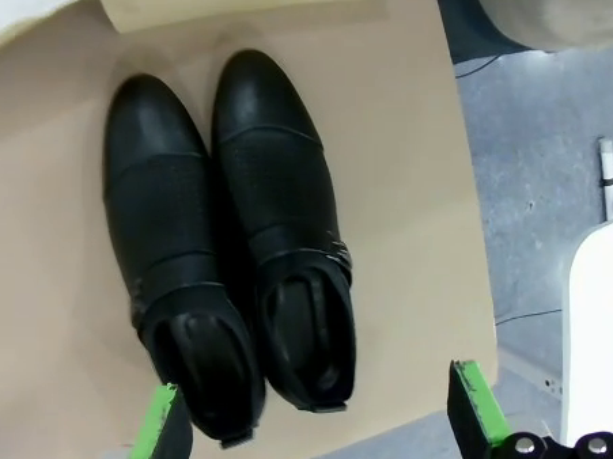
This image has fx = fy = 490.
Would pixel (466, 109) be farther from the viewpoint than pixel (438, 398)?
Yes
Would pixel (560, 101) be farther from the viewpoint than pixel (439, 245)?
Yes
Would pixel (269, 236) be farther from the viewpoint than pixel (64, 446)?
No
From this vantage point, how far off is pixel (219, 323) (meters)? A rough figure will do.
It's 0.30 m away.
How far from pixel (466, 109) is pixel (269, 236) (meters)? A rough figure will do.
My estimate is 1.24 m.
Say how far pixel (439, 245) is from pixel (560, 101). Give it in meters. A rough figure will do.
Close to 1.33 m.
